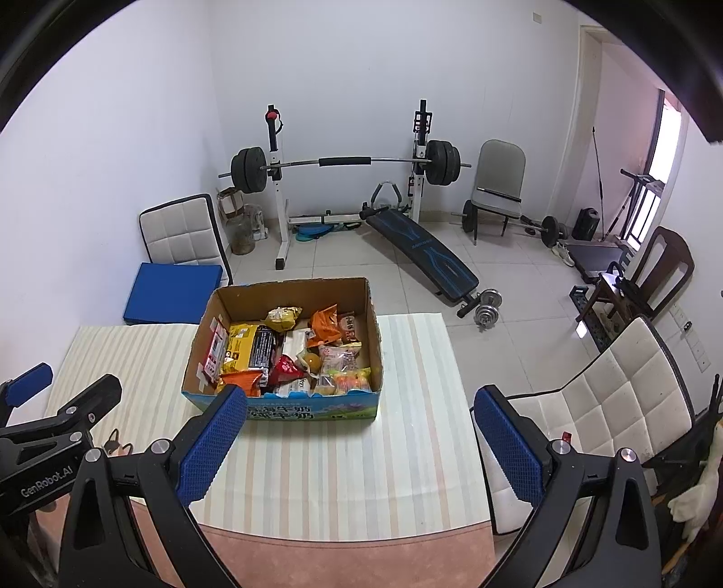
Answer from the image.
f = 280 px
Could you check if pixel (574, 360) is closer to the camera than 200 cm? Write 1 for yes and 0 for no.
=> 1
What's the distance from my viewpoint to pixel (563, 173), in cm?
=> 156 cm
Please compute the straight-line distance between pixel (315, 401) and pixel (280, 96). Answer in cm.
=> 170 cm
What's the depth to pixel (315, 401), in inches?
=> 15 in
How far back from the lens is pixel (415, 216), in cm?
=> 176 cm
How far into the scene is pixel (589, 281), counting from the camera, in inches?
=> 59 in
